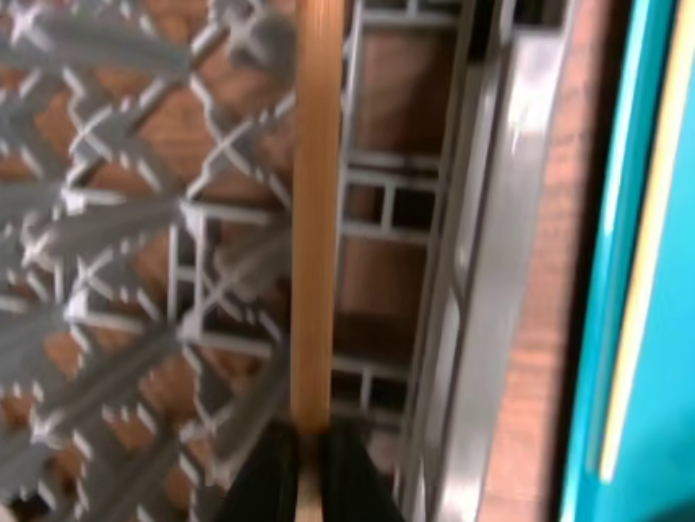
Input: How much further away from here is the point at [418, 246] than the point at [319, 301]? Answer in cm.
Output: 11.4 cm.
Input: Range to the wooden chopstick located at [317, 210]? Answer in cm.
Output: 7.7 cm.
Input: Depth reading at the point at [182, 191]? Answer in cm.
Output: 19.9 cm.
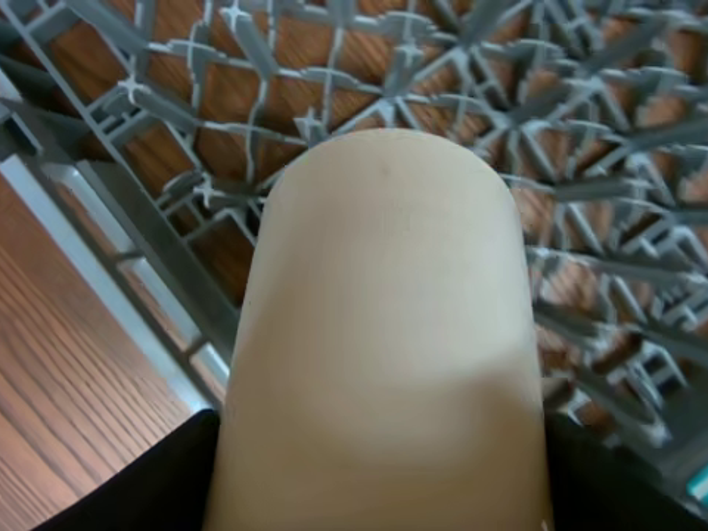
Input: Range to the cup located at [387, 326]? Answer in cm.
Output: 7.7 cm.
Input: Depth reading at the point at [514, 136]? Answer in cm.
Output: 27.6 cm.
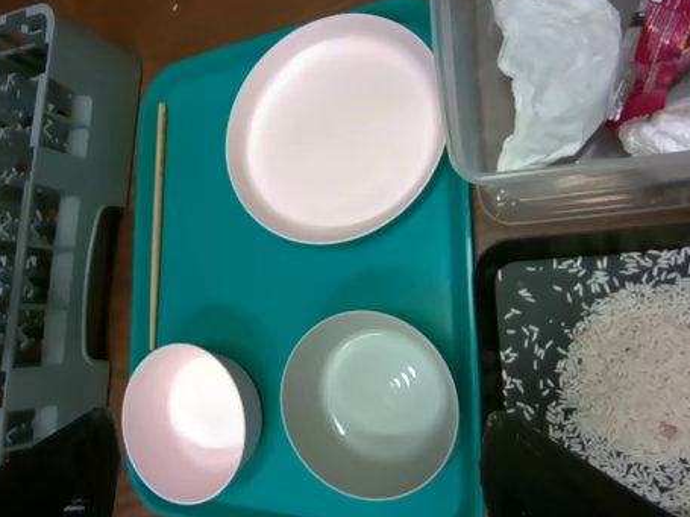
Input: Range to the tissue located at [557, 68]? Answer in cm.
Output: 31.8 cm.
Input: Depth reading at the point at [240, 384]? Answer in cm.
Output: 36.8 cm.
